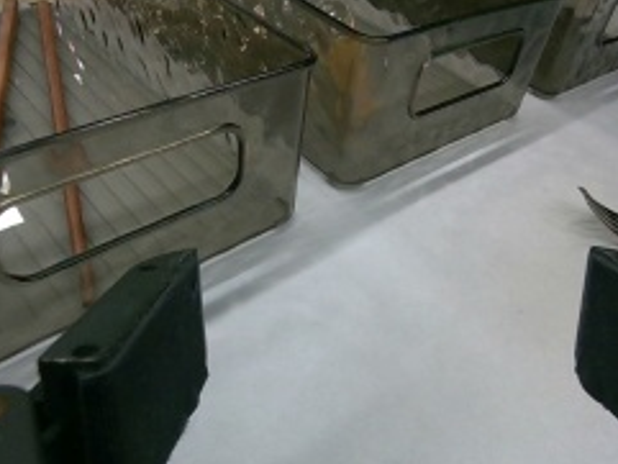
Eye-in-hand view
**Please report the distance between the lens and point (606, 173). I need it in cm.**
30.5 cm

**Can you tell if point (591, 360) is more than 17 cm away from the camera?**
No

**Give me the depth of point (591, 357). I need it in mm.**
93 mm

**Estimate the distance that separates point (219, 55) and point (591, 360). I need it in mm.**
203 mm

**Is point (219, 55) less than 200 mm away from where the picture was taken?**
No

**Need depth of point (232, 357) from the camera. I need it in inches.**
7.7 in

